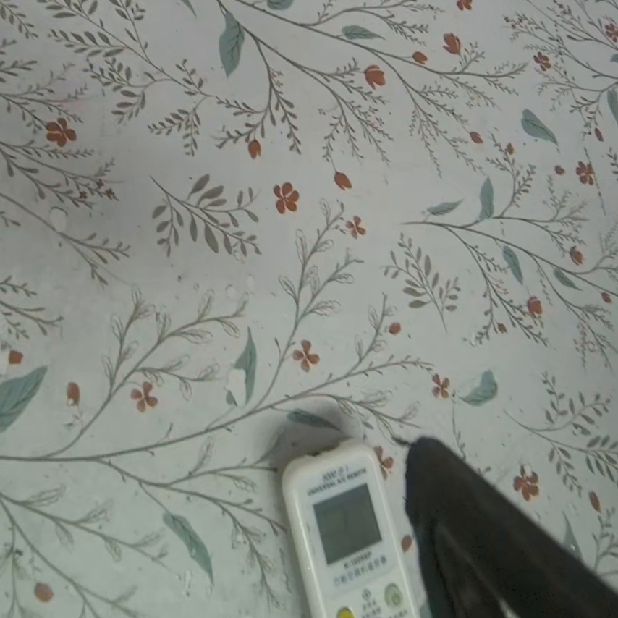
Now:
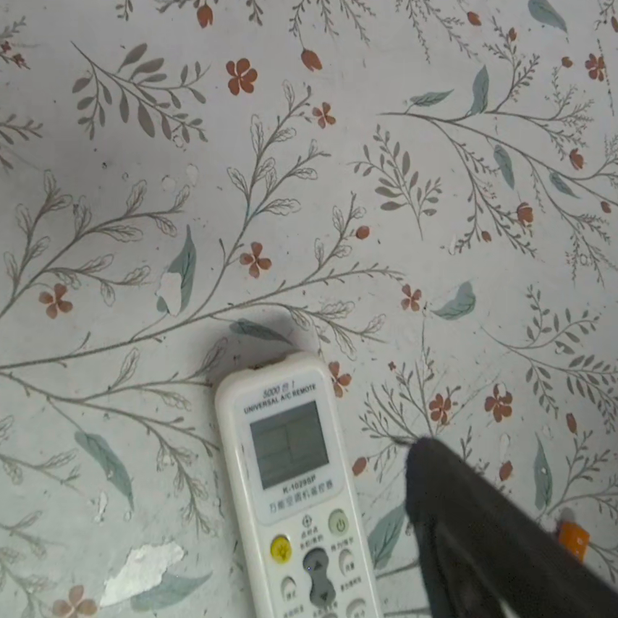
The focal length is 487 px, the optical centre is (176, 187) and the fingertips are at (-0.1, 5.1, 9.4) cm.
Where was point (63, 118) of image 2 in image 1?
[146, 240]
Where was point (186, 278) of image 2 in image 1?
[249, 373]
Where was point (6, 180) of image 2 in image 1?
[103, 294]
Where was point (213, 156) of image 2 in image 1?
[266, 267]
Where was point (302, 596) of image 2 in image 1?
out of view
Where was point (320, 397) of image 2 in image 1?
[370, 480]
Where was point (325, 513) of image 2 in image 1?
[381, 587]
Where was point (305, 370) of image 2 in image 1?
[356, 455]
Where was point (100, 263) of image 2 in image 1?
[179, 362]
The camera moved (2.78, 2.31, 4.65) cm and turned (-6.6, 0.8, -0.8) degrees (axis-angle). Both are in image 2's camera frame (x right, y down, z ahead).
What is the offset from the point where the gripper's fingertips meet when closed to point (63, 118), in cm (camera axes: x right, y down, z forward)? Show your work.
In image 1: (146, 240)
Lens distortion: small
Corrected for the turn = (146, 240) rotated by (6.6, -0.8, 0.8) degrees = (139, 183)
Parallax in x = 139 - 63 = 76 px
Pixels from centre = 139 - 176 = -37 px
Depth = (focal length * move right - pixels from centre * move ahead) / parallax = (487 * 2.78 - (-37) * 4.65) / 76 = (1353.86 - (-172.05)) / 76 = 1525.91 / 76 = 20.1 cm
Right of the camera = (x - centre x) * depth / focal length = (63 - 176) * 20.1 / 487 = -4.7 cm
Down from the camera = (y - centre y) * depth / focal length = (118 - 187) * 20.1 / 487 = -2.8 cm
Offset = (right, down, depth) - fingertips = (-4.7, -2.8, 20.1) - (-0.1, 5.1, 9.4) = (-4.6, -7.9, 10.7) cm
Between the fingers? no
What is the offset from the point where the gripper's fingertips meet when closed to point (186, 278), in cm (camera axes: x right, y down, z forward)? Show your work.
In image 1: (249, 373)
Lens distortion: small
Corrected for the turn = (249, 373) rotated by (6.6, -0.8, 0.8) degrees = (237, 312)
Parallax in x = 237 - 186 = 51 px
Pixels from centre = 237 - 176 = 61 px
Depth = (focal length * move right - pixels from centre * move ahead) / parallax = (487 * 2.78 - 61 * 4.65) / 51 = (1353.86 - 283.65) / 51 = 1070.21 / 51 = 21.0 cm
Right of the camera ≈ 0.4 cm
Down from the camera ≈ 3.7 cm
Offset = (right, down, depth) - fingertips = (0.4, 3.7, 21.0) - (-0.1, 5.1, 9.4) = (0.5, -1.4, 11.6) cm
Between the fingers? no
